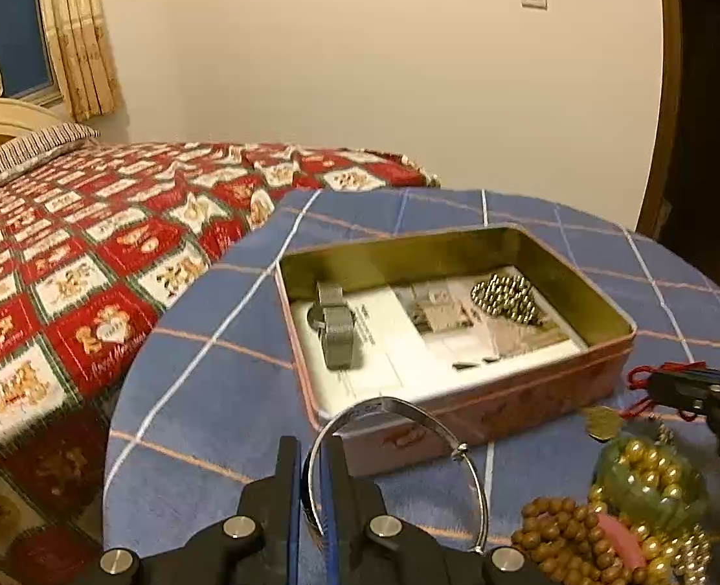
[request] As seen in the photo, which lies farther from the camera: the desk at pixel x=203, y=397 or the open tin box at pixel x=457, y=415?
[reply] the desk
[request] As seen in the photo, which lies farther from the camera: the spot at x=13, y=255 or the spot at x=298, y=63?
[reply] the spot at x=298, y=63
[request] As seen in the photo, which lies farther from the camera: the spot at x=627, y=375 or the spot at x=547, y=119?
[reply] the spot at x=547, y=119
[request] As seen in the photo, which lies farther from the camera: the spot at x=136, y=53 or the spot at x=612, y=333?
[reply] the spot at x=136, y=53
